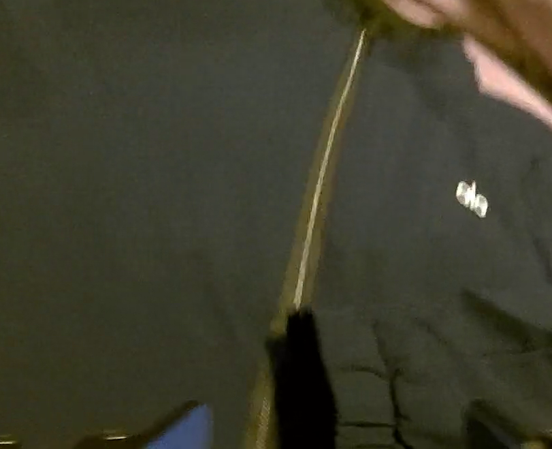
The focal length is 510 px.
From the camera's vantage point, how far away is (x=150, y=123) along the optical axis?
0.226 m

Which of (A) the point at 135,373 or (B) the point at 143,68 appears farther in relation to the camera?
(B) the point at 143,68

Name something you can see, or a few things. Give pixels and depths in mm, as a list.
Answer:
- small white logo (472, 199): 303 mm

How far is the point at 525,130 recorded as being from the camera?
1.286 ft

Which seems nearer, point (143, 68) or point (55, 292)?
point (55, 292)

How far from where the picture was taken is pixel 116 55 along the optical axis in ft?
0.780

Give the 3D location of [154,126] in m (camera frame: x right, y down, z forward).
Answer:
(-0.056, -0.045, 0.225)

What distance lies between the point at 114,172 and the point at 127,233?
0.029 m

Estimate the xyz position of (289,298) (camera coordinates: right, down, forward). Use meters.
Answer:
(0.005, 0.030, 0.208)

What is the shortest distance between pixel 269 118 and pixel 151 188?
0.086 m

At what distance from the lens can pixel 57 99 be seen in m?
0.208

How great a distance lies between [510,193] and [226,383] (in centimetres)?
25.0

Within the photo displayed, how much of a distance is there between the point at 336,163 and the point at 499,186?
134mm

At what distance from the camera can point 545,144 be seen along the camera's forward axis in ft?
1.301

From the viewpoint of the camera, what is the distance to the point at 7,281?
156mm

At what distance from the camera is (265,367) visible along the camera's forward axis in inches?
7.28

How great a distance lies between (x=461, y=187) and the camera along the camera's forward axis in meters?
0.307
